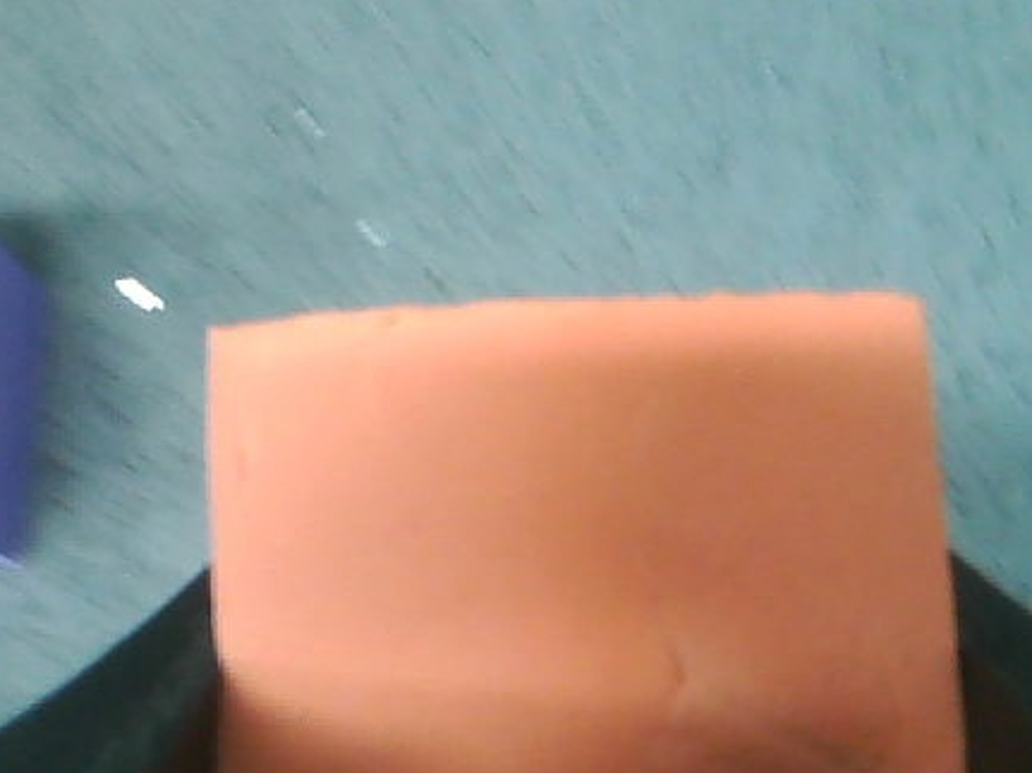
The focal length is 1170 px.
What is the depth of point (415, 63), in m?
0.283
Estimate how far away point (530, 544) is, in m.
0.088
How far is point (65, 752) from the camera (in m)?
0.076
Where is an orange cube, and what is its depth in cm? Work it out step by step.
Position in the image: (571, 604)
Endpoints: (216, 627), (954, 627)
Apparent size = 954 - 216 = 738 px
Physical size ≈ 5.5 cm
Depth = focal length · physical size / apparent size = 1170 · 5.5 / 738 = 8.7 cm
